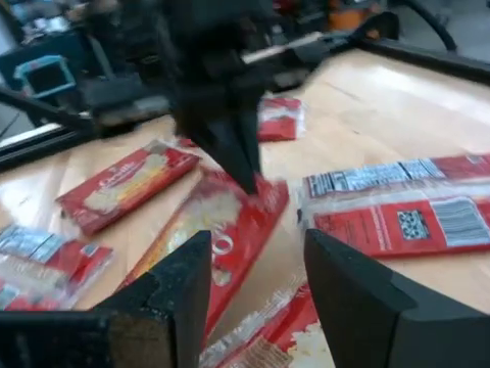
> left or right for the red popcorn bag located at (123, 187)
Left, I think.
> By how much should the gripper move forward to bring its tips level with the red popcorn bag located at (123, 187)?
Estimated 252 millimeters.
